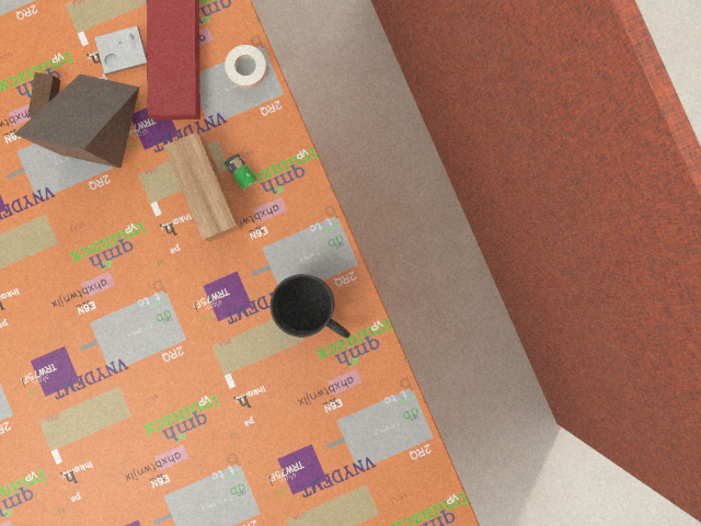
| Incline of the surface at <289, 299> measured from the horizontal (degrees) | 0 deg |
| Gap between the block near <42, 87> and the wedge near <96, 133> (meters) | 0.022 meters |
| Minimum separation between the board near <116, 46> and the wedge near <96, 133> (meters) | 0.006 meters |
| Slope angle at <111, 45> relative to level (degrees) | 0 deg |
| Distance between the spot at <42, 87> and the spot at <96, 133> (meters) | 0.172 meters |
